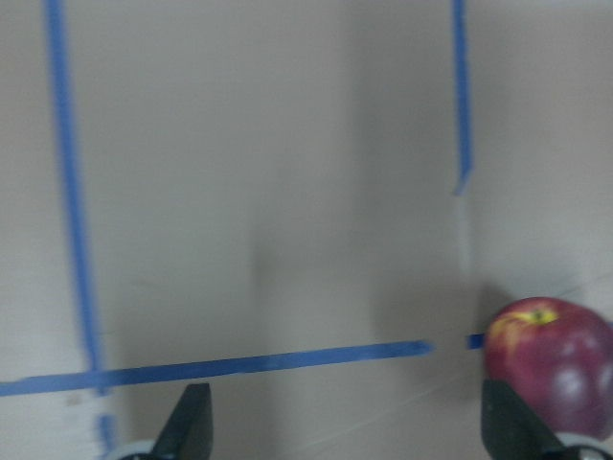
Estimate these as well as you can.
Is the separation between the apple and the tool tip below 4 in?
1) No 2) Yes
1)
